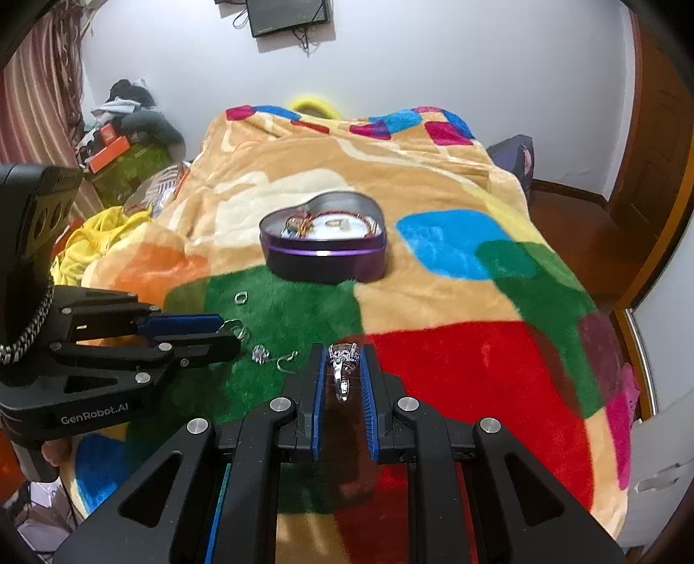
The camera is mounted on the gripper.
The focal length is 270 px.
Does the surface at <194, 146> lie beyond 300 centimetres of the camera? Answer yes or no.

No.

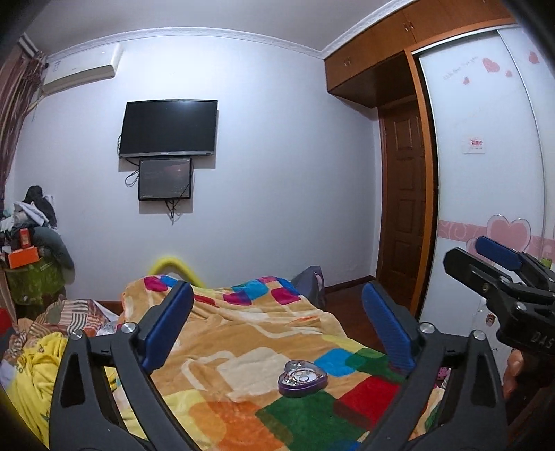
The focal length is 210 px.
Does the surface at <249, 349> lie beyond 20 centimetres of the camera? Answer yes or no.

Yes.

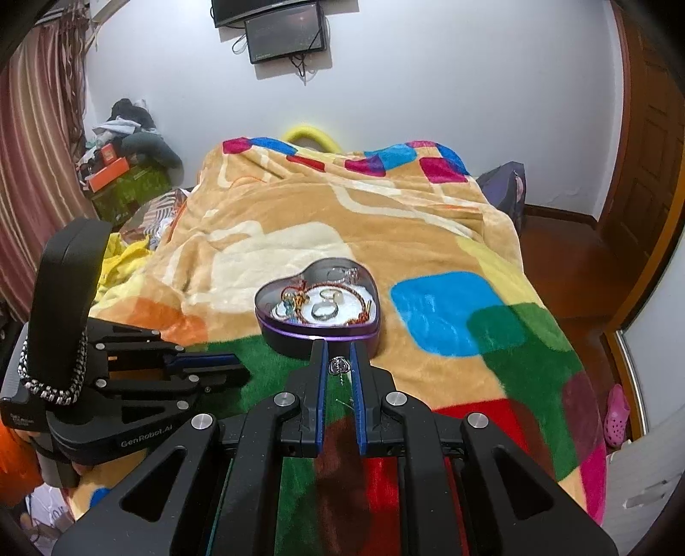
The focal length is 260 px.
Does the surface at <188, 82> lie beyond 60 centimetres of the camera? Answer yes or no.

Yes.

